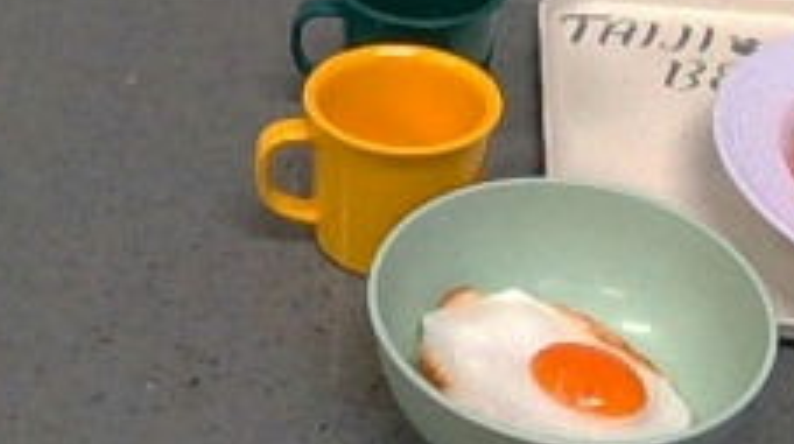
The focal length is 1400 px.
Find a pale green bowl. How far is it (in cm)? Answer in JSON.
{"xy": [613, 253], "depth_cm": 51.5}
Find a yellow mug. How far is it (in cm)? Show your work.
Pixel: (403, 120)
Opposite edges: (312, 224), (450, 57)
Apparent span = √((450 − 312)² + (224 − 57)²) = 217 px
Actual span ≈ 8.8 cm
Distance = focal length × actual span / apparent span = 1400 × 8.8 / 217 = 56.8 cm
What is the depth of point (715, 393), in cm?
46.9
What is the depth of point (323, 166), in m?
0.542
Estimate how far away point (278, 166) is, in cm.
59.0
